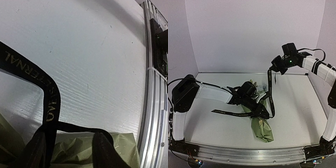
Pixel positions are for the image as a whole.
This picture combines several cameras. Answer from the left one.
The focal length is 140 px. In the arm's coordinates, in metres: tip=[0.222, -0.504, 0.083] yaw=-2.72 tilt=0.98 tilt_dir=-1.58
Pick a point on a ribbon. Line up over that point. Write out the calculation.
Ribbon: at (3, 54)
Where the gripper would land: (50, 135)
Offset right in the picture: about -0.053 m
Offset up in the picture: about 0.078 m
Picture right, in the arm's axes = (cos(yaw), sin(yaw)) = (cos(-2.72), sin(-2.72)) = (-0.912, -0.409)
Picture up, in the arm's axes = (-sin(yaw), cos(yaw)) = (0.409, -0.912)
Move = offset right * picture right + offset up * picture up = -0.053 * (-0.912, -0.409) + 0.078 * (0.409, -0.912) = (0.080, -0.049) m
New position = tip + move = (0.222, -0.504) + (0.080, -0.049) = (0.302, -0.553) m
Length of the move = sqrt(0.080^2 + (-0.049)^2) = 0.094 m
Lined up to begin with (within 0.02 m)? 0.094 >= 0.02, so no
